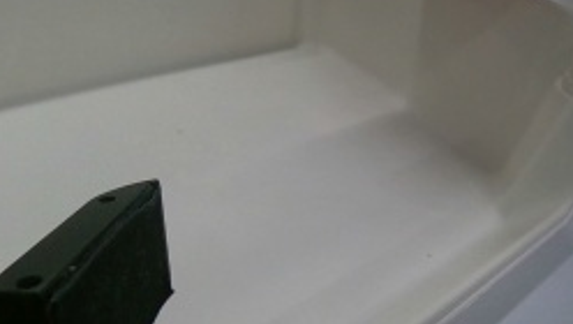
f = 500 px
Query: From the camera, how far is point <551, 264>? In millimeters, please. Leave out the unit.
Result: 201
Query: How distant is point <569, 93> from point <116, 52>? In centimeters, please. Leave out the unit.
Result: 20.7
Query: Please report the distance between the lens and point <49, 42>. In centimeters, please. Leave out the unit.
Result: 23.3
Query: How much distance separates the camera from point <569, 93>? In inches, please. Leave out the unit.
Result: 7.8
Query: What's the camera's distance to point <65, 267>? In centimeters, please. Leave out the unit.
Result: 6.9
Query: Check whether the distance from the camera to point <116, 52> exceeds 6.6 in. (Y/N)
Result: Y
